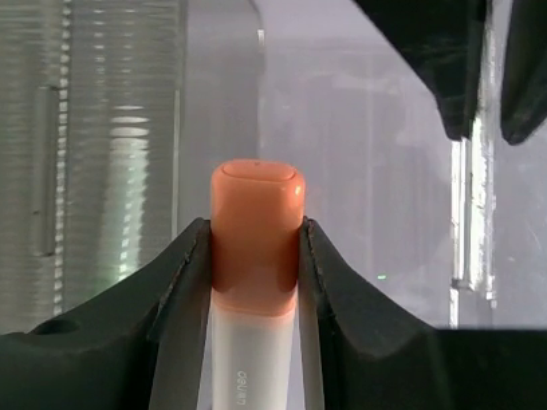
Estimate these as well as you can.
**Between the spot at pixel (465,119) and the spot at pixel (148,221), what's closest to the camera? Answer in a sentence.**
The spot at pixel (465,119) sits closer.

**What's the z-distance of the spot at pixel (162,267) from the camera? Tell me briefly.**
10 centimeters, roughly.

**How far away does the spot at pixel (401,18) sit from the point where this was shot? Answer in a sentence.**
It's about 9 centimeters away.

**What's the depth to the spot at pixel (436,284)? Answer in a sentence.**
It's about 41 centimeters away.

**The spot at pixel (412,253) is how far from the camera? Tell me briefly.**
Around 42 centimeters.

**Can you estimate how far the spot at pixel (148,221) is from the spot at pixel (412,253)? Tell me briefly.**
Estimated: 25 centimeters.

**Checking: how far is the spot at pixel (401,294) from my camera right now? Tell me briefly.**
42 centimeters.

